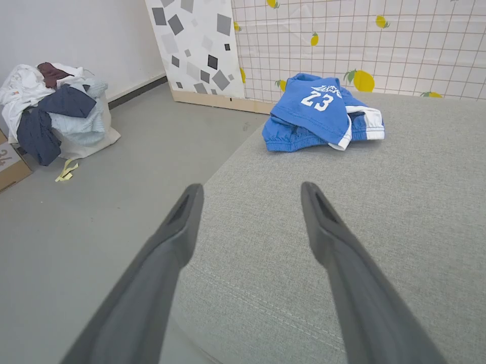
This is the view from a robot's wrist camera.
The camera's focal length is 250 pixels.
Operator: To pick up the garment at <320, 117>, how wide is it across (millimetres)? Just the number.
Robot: 161
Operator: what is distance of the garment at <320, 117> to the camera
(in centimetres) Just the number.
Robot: 37.1
